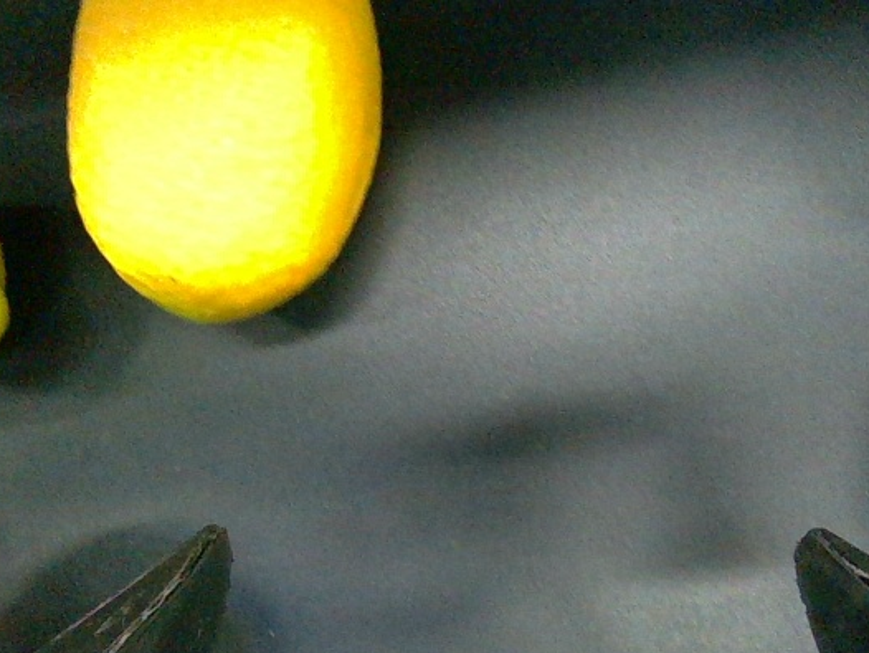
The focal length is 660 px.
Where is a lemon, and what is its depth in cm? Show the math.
Position in the image: (225, 149)
Edges: (68, 161), (375, 161)
Size in the image = 375 - 68 = 307 px
Physical size ~ 6.1 cm
Depth = focal length * physical size / size in the image = 660 * 6.1 / 307 = 13.1 cm
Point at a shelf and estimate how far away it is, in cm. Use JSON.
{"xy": [620, 331], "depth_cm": 15.9}
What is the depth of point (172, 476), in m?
0.172
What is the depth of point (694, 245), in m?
0.157
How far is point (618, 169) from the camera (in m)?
0.159
